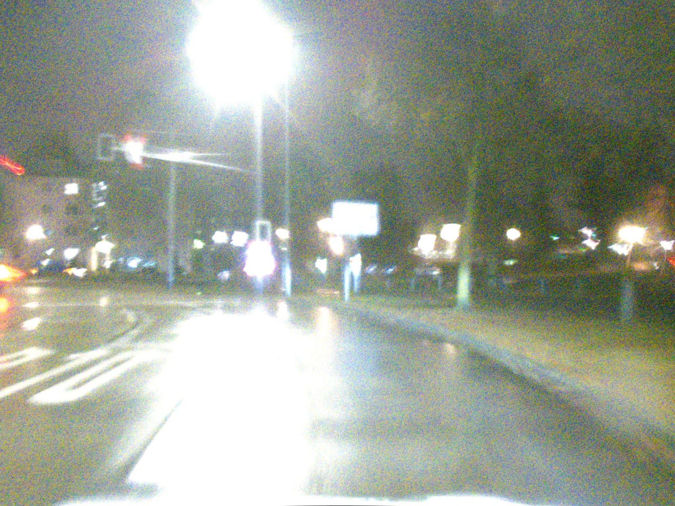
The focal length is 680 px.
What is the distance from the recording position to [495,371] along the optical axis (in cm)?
988

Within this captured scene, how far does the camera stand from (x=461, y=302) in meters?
19.4

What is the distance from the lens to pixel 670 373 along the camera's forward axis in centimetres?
874

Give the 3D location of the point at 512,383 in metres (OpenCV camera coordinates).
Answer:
(2.25, 1.59, 8.77)

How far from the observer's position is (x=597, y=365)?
9604 millimetres

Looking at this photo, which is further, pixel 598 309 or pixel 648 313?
pixel 598 309

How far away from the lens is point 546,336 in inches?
530

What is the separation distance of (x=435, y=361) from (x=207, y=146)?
3826cm

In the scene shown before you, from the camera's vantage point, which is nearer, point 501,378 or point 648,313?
point 501,378

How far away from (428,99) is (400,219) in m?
5.80

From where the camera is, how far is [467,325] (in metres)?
15.6

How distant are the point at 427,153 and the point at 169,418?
15433 mm

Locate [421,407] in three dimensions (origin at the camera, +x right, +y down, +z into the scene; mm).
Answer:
(891, 1557, 7230)

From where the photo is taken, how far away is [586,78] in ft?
34.5

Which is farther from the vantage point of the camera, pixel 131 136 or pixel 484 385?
pixel 131 136

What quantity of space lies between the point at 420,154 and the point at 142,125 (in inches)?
498

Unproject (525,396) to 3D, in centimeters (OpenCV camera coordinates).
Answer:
(216, 157, 783)

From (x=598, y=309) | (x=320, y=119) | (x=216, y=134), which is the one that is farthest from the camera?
(x=216, y=134)

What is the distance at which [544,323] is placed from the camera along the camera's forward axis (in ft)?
53.6

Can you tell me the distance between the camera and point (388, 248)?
2479cm

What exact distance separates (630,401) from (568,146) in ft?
40.0

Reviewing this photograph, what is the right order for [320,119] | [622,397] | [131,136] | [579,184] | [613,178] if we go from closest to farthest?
1. [622,397]
2. [613,178]
3. [579,184]
4. [320,119]
5. [131,136]

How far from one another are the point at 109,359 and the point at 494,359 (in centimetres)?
605
